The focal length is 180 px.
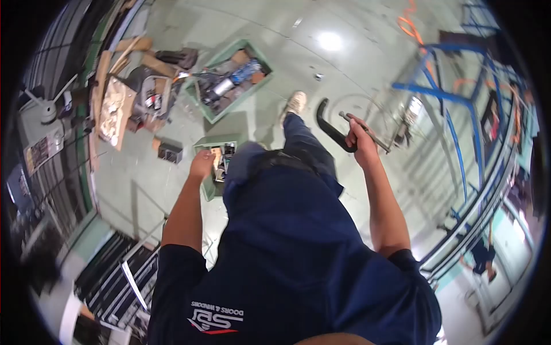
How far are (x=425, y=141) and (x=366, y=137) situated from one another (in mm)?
1572

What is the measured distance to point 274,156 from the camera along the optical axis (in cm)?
51.6

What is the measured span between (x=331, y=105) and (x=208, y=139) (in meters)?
0.963

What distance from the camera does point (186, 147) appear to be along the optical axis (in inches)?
52.16

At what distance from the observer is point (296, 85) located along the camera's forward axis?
110.9 cm

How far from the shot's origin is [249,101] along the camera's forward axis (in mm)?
1169

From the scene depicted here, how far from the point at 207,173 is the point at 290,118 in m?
0.634

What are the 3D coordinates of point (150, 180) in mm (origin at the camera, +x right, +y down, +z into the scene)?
(-1240, 43, 1446)

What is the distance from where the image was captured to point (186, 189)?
0.435 metres

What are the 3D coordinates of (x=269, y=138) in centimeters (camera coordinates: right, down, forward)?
(-3.5, -27.6, 128.7)

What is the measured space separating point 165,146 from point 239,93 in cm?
78.2

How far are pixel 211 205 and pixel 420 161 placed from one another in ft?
7.535

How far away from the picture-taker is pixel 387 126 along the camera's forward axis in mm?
1238

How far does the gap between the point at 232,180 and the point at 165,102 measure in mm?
826

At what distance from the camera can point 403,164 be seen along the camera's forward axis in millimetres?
1395

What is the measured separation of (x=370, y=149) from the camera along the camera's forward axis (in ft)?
1.321

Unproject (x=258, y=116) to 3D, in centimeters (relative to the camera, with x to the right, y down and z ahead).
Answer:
(-11.7, -42.3, 121.2)

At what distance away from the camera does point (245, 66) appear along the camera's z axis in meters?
0.936
